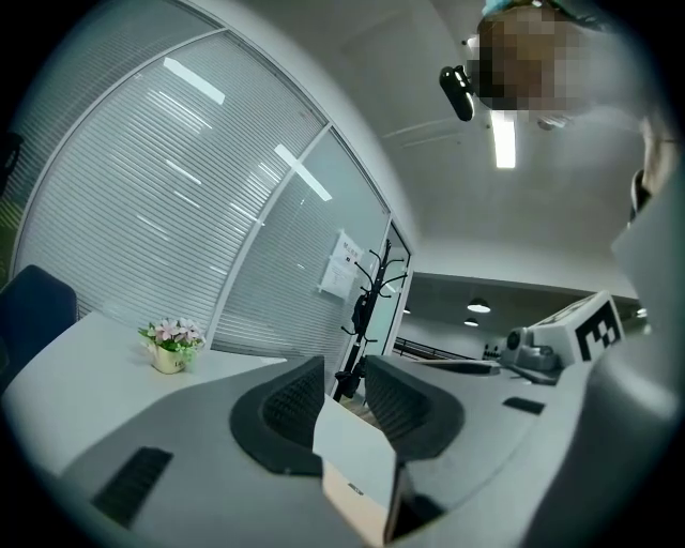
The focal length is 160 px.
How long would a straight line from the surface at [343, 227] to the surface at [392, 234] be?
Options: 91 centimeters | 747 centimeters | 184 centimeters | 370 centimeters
91 centimeters
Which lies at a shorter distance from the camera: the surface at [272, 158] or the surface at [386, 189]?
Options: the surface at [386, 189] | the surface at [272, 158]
the surface at [272, 158]
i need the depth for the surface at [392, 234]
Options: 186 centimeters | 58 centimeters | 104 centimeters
186 centimeters
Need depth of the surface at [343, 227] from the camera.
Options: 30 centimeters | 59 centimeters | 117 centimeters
117 centimeters
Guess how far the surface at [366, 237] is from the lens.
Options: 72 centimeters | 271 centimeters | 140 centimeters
140 centimeters
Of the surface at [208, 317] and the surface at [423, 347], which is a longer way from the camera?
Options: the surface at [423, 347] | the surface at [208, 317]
the surface at [423, 347]
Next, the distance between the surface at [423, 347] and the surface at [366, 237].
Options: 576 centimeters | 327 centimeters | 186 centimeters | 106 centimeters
576 centimeters
